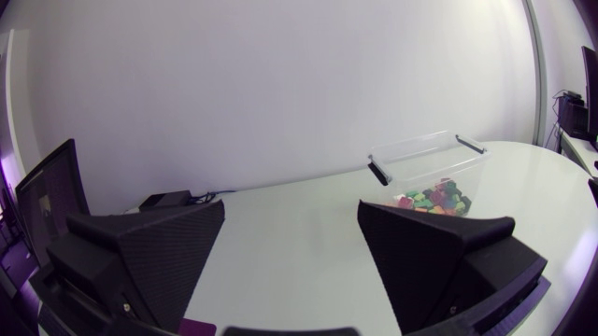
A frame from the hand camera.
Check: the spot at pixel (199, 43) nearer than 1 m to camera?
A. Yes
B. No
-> A
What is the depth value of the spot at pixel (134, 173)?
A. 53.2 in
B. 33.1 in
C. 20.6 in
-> B
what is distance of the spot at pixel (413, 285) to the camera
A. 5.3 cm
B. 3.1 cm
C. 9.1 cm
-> A
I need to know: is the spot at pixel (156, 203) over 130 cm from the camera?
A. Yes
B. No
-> B
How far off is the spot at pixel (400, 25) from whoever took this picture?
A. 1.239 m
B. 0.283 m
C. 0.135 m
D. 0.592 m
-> D
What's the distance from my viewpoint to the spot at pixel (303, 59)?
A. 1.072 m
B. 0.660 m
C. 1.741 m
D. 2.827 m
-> B
